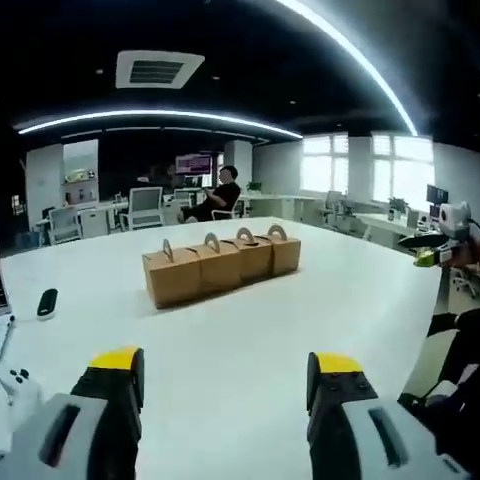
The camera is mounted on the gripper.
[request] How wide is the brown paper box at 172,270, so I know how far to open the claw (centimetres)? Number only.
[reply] 10.1
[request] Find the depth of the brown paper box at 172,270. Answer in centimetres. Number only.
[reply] 37.3
